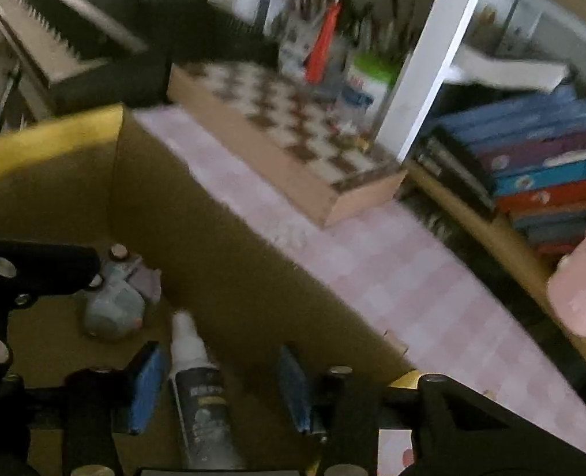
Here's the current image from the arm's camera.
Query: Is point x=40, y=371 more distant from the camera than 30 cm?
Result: No.
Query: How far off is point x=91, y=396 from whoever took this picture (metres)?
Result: 0.075 m.
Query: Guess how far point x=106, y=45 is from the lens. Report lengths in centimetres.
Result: 54.9 cm.
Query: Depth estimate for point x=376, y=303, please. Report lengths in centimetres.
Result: 37.4 cm.
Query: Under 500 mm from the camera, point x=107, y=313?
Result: Yes.
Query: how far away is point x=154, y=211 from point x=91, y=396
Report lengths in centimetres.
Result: 19.8 cm.
